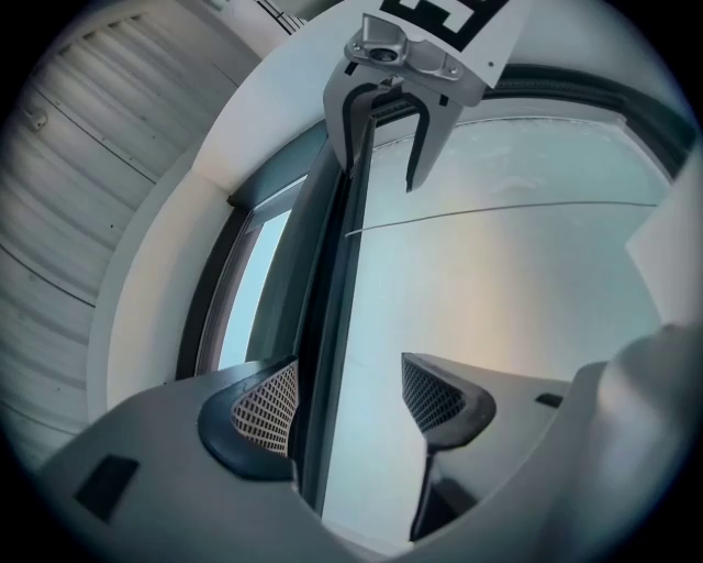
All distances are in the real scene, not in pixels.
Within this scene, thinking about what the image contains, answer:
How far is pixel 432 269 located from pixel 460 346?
3.69 inches

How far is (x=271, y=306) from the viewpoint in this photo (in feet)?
0.452

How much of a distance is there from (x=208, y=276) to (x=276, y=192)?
0.460m

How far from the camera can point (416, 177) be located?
0.144 meters

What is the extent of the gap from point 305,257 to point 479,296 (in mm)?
186

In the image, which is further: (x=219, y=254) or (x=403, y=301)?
(x=219, y=254)

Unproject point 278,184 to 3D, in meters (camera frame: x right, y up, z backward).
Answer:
(-0.292, 0.375, -0.570)

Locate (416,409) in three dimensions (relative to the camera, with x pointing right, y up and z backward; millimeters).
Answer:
(34, -70, -72)

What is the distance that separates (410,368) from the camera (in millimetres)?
87

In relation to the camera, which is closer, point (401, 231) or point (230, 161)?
point (401, 231)

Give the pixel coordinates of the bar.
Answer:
[326,362]

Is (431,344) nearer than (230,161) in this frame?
Yes

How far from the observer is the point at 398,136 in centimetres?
32.6

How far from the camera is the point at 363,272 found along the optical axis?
0.796 feet

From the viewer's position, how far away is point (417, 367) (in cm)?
7.9

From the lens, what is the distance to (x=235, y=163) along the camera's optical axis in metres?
0.510

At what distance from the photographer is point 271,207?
640mm

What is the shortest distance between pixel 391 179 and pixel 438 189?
4.05 inches
